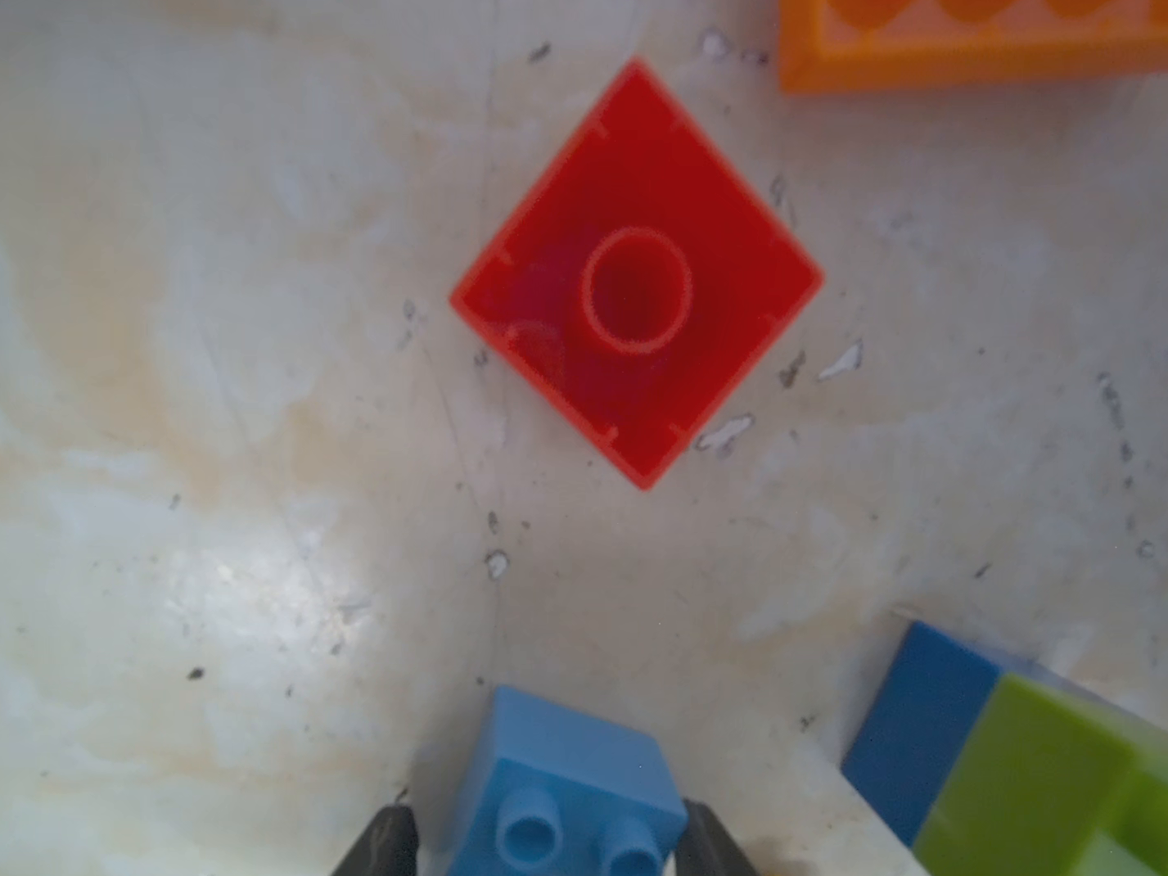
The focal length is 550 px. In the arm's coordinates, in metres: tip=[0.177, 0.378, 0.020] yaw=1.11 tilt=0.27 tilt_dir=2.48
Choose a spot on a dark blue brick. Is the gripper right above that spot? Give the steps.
Dark blue brick: at (913, 724)
Where the gripper would land: (551, 817)
Error right in the picture ≈ 0.063 m
Error up in the picture ≈ 0.015 m
Picture right, in the arm's axes = (cos(yaw), sin(yaw)) = (cos(1.11), sin(1.11)) = (0.445, 0.896)
Picture up, in the arm's axes = (-sin(yaw), cos(yaw)) = (-0.896, 0.445)
Move = error right × picture right + error up × picture up = 0.063 × (0.445, 0.896) + 0.015 × (-0.896, 0.445) = (0.015, 0.063) m
Target = tip + move = (0.177, 0.378) + (0.015, 0.063) = (0.192, 0.441) m
Distance to move = √(0.015² + 0.063²) = 0.065 m
Lined up (within 0.02 m)? 0.065 ≥ 0.02, so no
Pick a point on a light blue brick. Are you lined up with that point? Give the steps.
Light blue brick: at (565, 835)
Where the gripper would land: (551, 817)
Error right in the picture ≈ 0.001 m
Error up in the picture ≈ 0.007 m (measured parallel to the ground, though from here the point appears below the landing spot)
Picture right, in the arm's axes = (cos(yaw), sin(yaw)) = (cos(1.11), sin(1.11)) = (0.445, 0.896)
Picture up, in the arm's axes = (-sin(yaw), cos(yaw)) = (-0.896, 0.445)
Move = error right × picture right + error up × picture up = 0.001 × (0.445, 0.896) + 0.007 × (-0.896, 0.445) = (-0.006, 0.004) m
Target = tip + move = (0.177, 0.378) + (-0.006, 0.004) = (0.171, 0.382) m
Distance to move = √((-0.006)² + 0.004²) = 0.007 m
Lined up (within 0.02 m)? 0.007 < 0.02, so yes
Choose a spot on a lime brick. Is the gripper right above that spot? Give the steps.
Lime brick: at (1032, 792)
Where the gripper would land: (551, 817)
Error right in the picture ≈ 0.067 m
Error up in the picture ≈ 0.015 m
Picture right, in the arm's axes = (cos(yaw), sin(yaw)) = (cos(1.11), sin(1.11)) = (0.445, 0.896)
Picture up, in the arm's axes = (-sin(yaw), cos(yaw)) = (-0.896, 0.445)
Move = error right × picture right + error up × picture up = 0.067 × (0.445, 0.896) + 0.015 × (-0.896, 0.445) = (0.016, 0.067) m
Target = tip + move = (0.177, 0.378) + (0.016, 0.067) = (0.193, 0.445) m
Distance to move = √(0.016² + 0.067²) = 0.069 m
Lined up (within 0.02 m)? 0.069 ≥ 0.02, so no
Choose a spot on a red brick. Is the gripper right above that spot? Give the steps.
Red brick: at (638, 282)
Where the gripper would land: (551, 817)
Error right in the picture ≈ 0.010 m
Error up in the picture ≈ 0.081 m
Picture right, in the arm's axes = (cos(yaw), sin(yaw)) = (cos(1.11), sin(1.11)) = (0.445, 0.896)
Picture up, in the arm's axes = (-sin(yaw), cos(yaw)) = (-0.896, 0.445)
Move = error right × picture right + error up × picture up = 0.010 × (0.445, 0.896) + 0.081 × (-0.896, 0.445) = (-0.068, 0.045) m
Target = tip + move = (0.177, 0.378) + (-0.068, 0.045) = (0.109, 0.423) m
Distance to move = √((-0.068)² + 0.045²) = 0.082 m
Lined up (within 0.02 m)? 0.082 ≥ 0.02, so no
